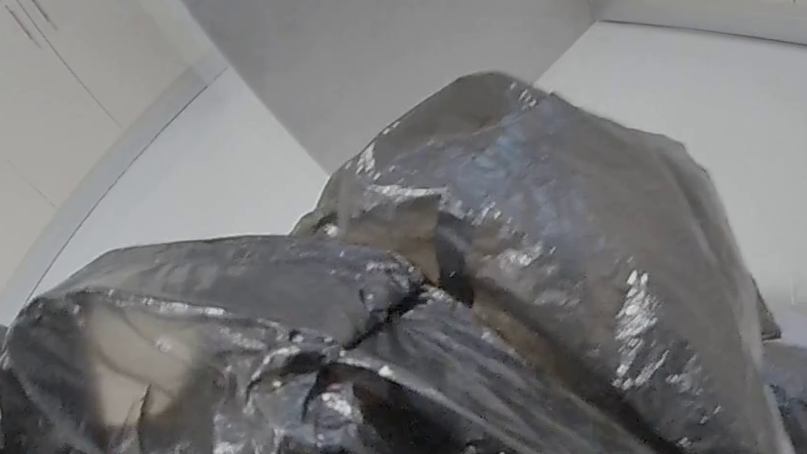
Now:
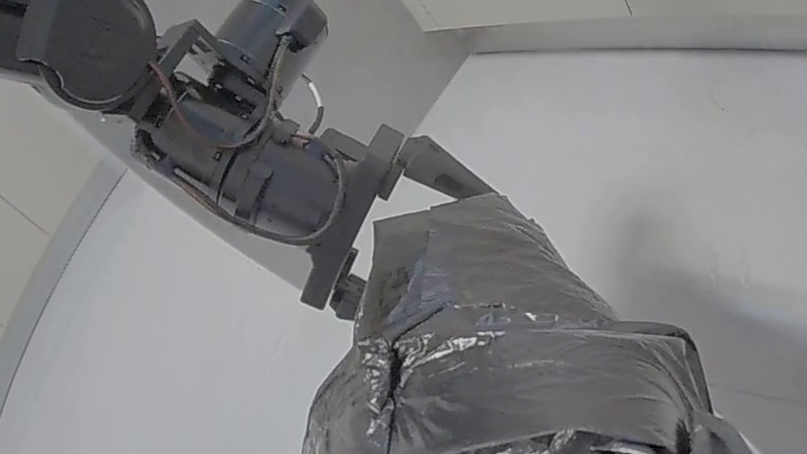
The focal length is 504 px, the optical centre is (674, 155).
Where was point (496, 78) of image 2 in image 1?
[625, 47]
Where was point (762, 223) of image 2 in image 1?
out of view
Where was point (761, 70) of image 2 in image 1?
out of view
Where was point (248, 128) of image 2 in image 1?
moved
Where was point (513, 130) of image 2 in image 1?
[640, 102]
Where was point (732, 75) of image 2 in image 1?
out of view
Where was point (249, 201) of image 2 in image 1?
moved
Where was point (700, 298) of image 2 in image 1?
out of view
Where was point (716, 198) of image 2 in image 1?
out of view
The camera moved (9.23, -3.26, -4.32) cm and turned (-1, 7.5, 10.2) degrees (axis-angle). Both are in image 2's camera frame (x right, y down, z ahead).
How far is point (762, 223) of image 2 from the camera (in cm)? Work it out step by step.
In image 1: out of view, so can't triangulate
Depth ≈ 55.5 cm
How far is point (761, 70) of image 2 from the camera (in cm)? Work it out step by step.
In image 1: out of view, so can't triangulate
Depth ≈ 70.3 cm
